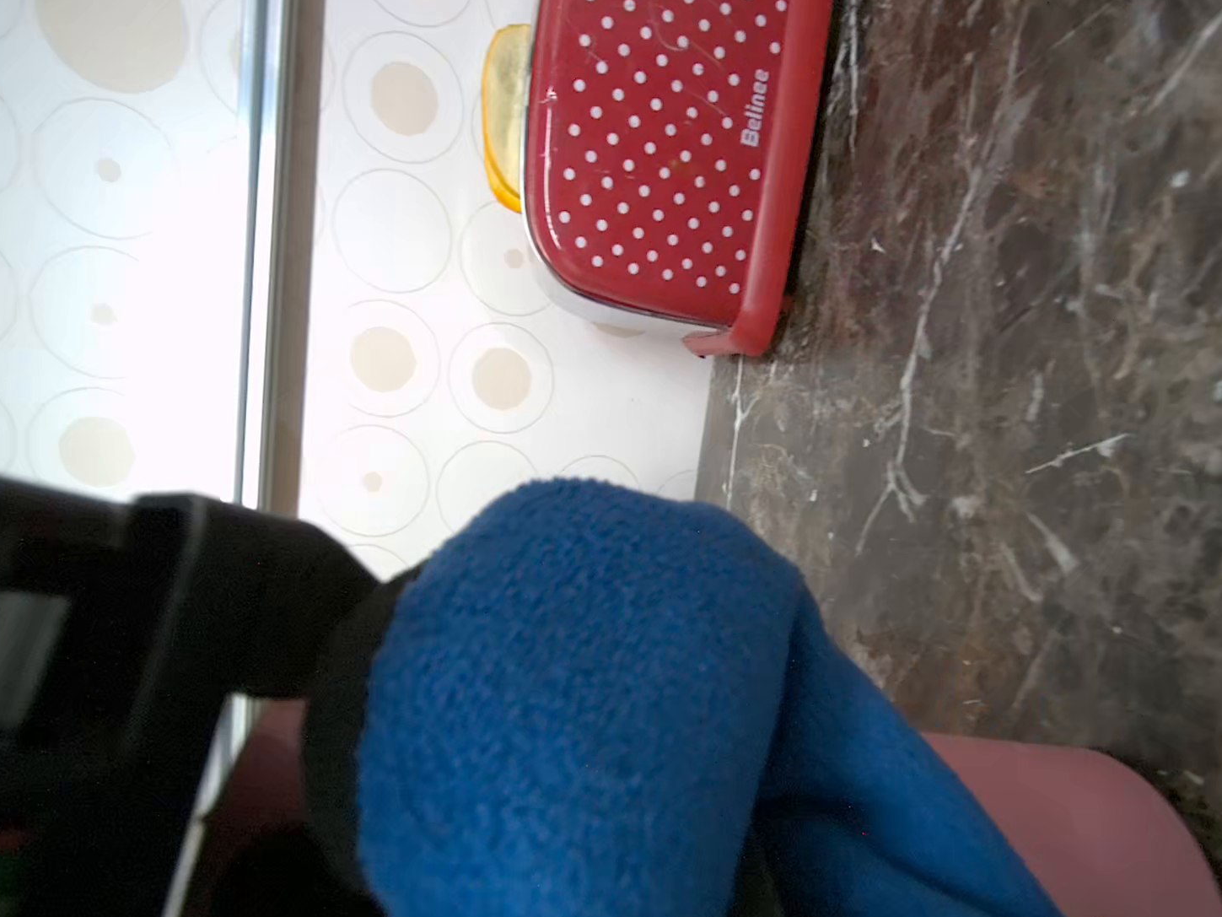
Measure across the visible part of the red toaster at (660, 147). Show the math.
Actual size: about 18.2 cm
Opposite edges: (525, 128), (806, 168)
Size in the image = sqrt((806 - 525)^2 + (168 - 128)^2) = 284 px
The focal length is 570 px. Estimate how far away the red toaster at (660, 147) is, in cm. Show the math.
Distance from the camera = focal length * actual size / size in the image = 570 * 18.2 / 284 = 36.5 cm
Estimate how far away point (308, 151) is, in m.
0.516
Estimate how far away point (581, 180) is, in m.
0.359
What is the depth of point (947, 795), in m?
0.081
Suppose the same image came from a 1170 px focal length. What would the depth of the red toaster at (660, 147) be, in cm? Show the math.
Distance from the camera = focal length * actual size / size in the image = 1170 * 18.2 / 284 = 75.0 cm
